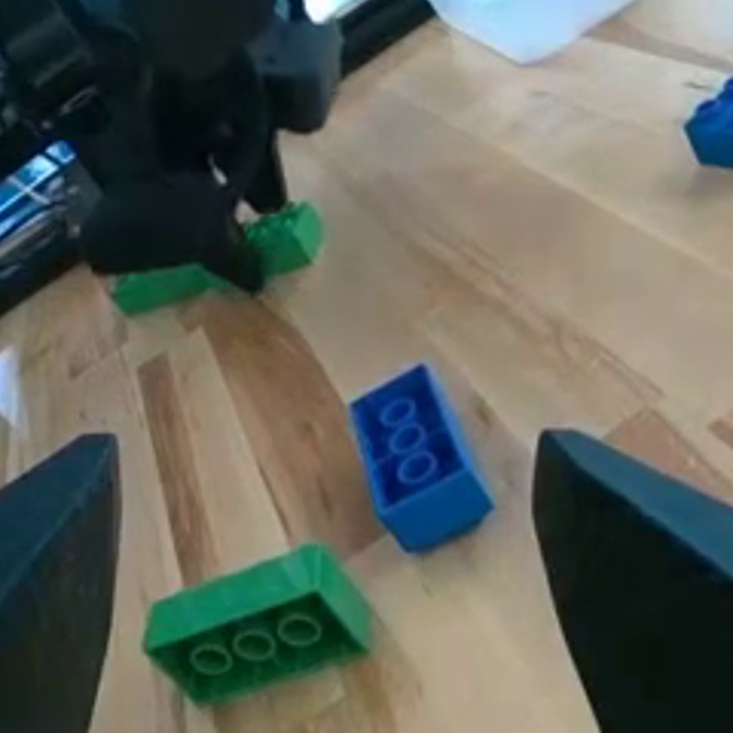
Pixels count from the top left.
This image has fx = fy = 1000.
Prompt: Report the longest visible dimension of the green block near (242, 633). Tell me briefly.
Response: close to 2.6 inches

Prompt: Set the gripper width for the green block near (242, 633): how wide is it? Answer in a sentence.
Response: I'd estimate 1.5 inches.

Prompt: Report the depth value at the green block near (242, 633). Answer in a sentence.
Response: I'd say 11.9 inches.

